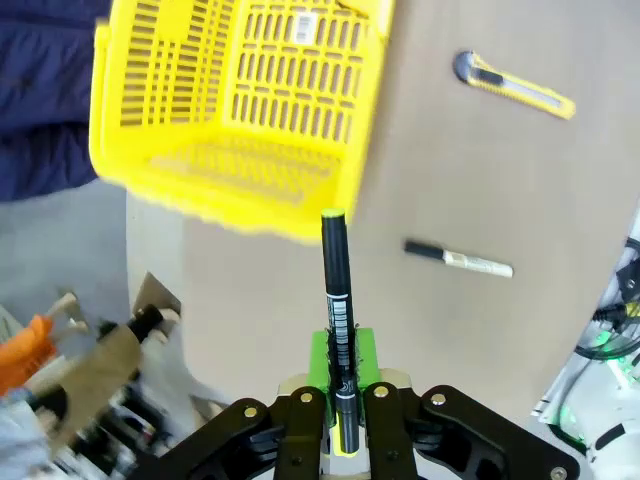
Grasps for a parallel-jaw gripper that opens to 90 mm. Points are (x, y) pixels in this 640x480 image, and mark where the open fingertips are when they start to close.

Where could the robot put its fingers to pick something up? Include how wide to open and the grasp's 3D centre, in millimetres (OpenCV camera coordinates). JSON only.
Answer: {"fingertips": [[508, 106], [521, 69]], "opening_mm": 47, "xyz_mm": [215, -169, 330]}

